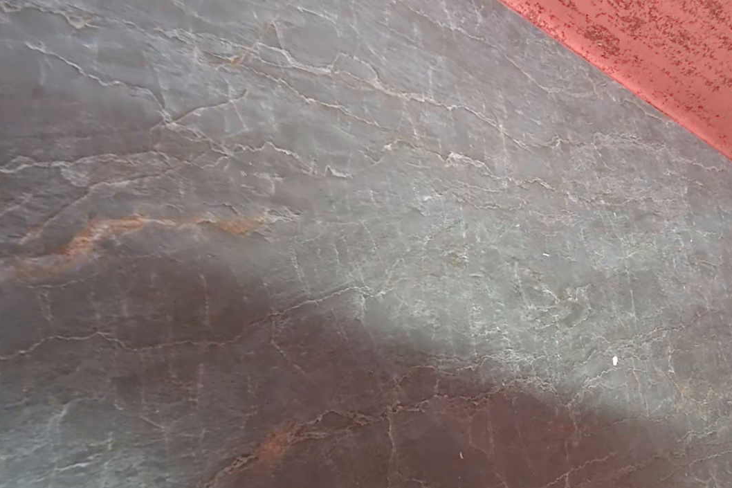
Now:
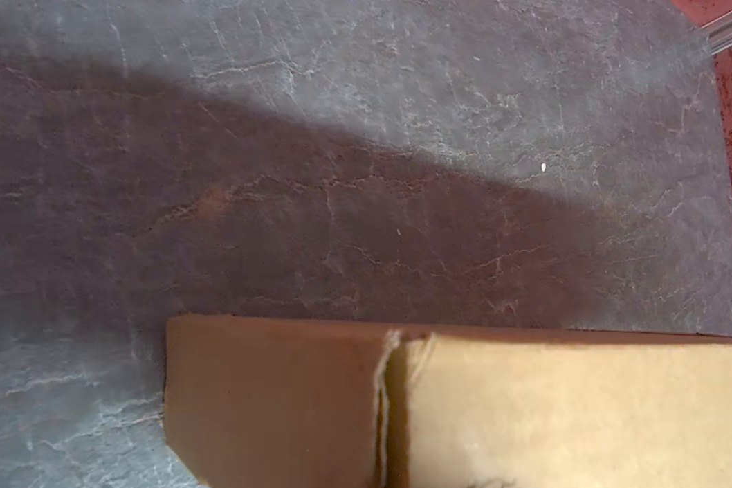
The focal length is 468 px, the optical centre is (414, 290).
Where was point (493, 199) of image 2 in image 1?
[562, 405]
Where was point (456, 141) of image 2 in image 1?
[524, 345]
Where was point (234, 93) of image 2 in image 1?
[306, 326]
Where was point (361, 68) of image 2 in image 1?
[432, 281]
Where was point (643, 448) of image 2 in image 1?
out of view
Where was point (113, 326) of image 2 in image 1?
out of view
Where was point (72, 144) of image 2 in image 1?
[145, 402]
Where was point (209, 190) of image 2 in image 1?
[271, 435]
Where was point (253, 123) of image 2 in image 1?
[322, 355]
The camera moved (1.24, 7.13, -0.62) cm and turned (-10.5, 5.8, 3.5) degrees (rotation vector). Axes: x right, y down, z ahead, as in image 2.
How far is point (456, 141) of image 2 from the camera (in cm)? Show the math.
In image 1: (524, 345)
Lens distortion: small, but non-square pixels can throw off triangulation
Estimated depth ≈ 33.2 cm
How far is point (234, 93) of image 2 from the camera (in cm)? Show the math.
In image 1: (306, 326)
Lens distortion: small, but non-square pixels can throw off triangulation
Estimated depth ≈ 23.5 cm
